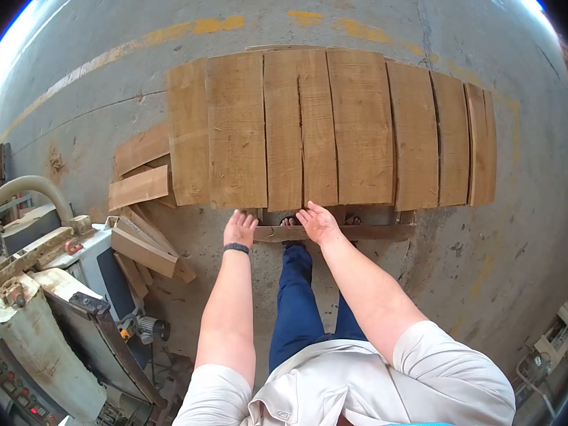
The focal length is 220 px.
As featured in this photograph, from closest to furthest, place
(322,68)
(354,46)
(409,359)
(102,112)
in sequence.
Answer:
(409,359)
(322,68)
(354,46)
(102,112)

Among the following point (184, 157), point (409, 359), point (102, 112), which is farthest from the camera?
point (102, 112)

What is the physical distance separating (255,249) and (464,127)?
1.215 meters

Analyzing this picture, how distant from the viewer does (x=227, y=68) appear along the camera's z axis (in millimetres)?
552

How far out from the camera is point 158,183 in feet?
3.529

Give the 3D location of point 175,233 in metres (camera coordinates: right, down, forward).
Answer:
(-0.670, 0.119, 1.223)

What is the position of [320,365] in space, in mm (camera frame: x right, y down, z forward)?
(60, 255, 297)

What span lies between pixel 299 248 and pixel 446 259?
1186 millimetres

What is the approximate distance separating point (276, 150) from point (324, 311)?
1.230 meters

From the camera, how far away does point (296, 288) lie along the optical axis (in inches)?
29.74

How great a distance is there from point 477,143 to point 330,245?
78.2cm

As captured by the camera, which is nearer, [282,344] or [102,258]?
[282,344]

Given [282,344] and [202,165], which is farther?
[202,165]

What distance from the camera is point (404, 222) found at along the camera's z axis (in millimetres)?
1099

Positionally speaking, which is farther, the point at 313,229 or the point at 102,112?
the point at 102,112

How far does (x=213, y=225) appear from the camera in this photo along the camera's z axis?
1228mm

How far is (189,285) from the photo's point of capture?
1.413 metres

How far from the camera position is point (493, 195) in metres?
0.676

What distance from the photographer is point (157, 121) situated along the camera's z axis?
3.393ft

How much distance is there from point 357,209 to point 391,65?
2.564 feet

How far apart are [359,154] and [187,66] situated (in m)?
0.656

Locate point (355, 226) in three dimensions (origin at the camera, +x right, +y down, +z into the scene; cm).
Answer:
(39.6, 7.4, 115.8)

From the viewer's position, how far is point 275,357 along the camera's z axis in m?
0.543
